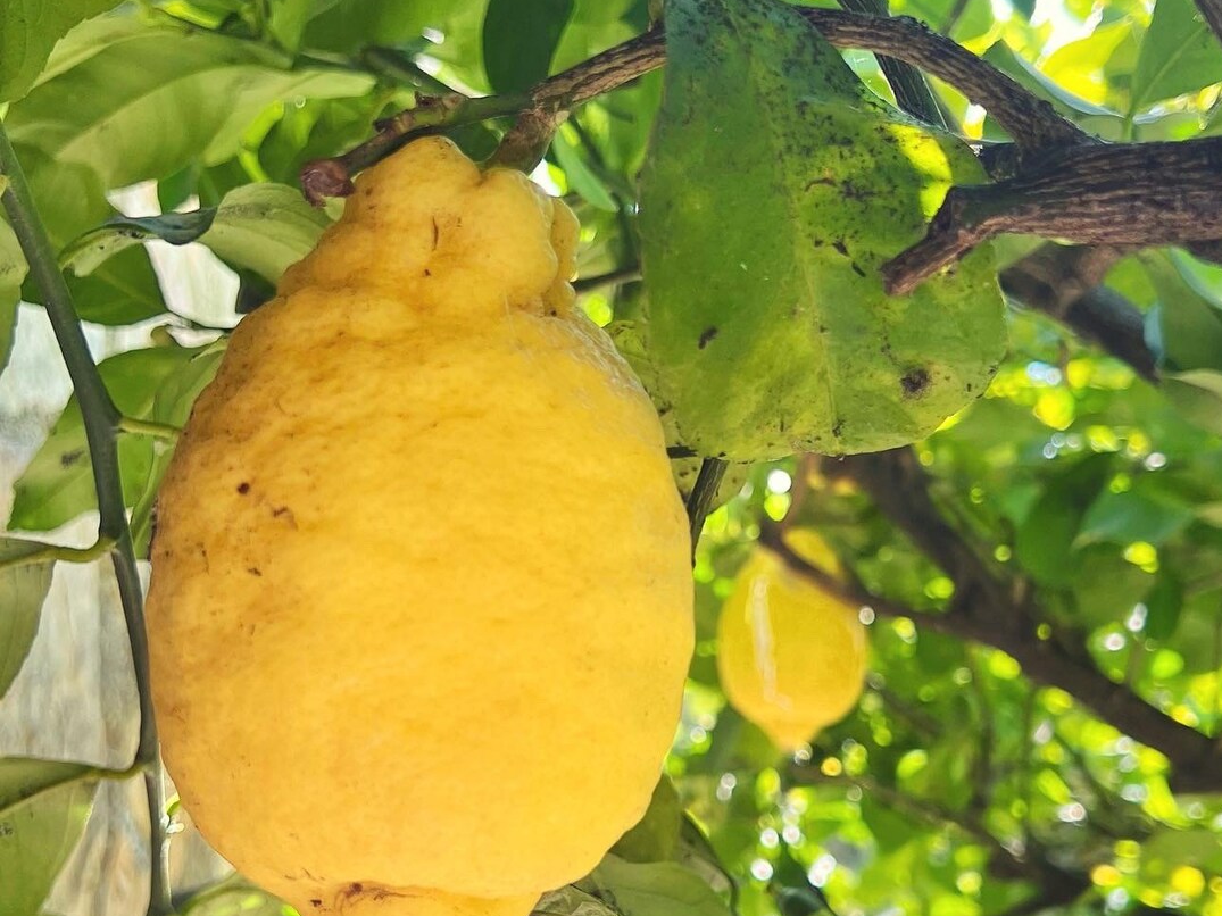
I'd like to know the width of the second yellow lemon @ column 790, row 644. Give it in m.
0.05 m.

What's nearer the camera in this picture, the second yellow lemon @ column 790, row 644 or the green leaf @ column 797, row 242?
The green leaf.

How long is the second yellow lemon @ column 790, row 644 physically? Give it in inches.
3 in.

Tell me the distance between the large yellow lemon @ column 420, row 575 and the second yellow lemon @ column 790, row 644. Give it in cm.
43 cm.

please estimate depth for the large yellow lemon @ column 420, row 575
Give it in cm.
31 cm.

